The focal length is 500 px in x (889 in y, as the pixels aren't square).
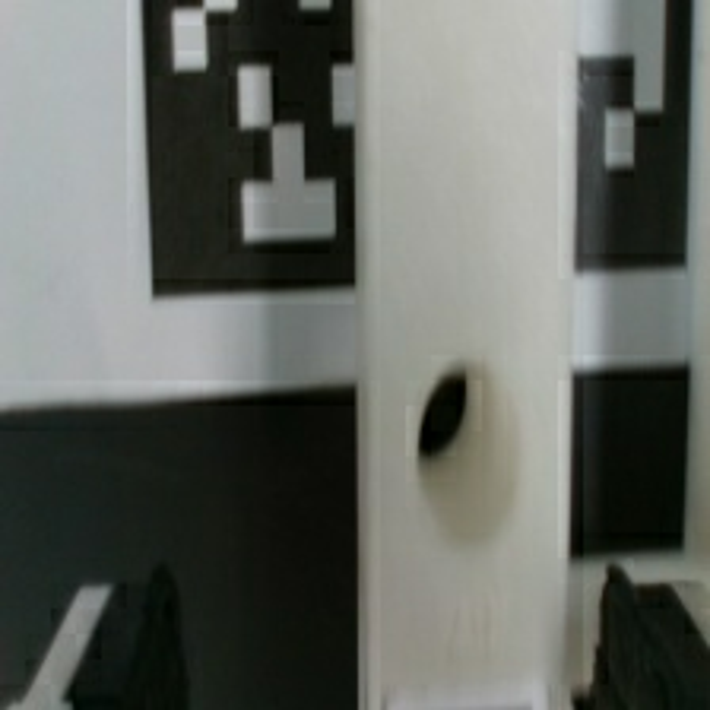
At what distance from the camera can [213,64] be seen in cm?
9.8

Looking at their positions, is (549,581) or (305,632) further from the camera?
(305,632)

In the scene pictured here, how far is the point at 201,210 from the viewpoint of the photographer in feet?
0.326

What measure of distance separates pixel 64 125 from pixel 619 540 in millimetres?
123

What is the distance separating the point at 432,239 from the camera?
0.073m

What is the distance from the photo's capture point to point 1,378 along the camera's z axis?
10.0 centimetres

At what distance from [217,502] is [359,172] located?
0.048 m

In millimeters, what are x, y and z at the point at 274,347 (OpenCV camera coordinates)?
(-18, 0, 102)

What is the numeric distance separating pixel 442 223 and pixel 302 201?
37 mm

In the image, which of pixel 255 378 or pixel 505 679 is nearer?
pixel 505 679

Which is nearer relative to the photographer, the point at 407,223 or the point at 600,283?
the point at 407,223

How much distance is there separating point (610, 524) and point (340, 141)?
0.074 meters

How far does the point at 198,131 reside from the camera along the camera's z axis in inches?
3.87

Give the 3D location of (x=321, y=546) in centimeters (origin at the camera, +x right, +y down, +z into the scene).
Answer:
(-0.8, 2.4, 10.6)

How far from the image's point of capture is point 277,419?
0.103 m

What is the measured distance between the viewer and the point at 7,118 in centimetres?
9.7

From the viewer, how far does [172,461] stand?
4.05 inches

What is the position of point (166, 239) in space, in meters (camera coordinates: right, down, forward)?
(-0.038, -0.012, 0.100)

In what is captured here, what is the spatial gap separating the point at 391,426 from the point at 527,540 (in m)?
0.023

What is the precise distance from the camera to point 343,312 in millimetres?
102

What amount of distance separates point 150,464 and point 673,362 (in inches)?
4.33
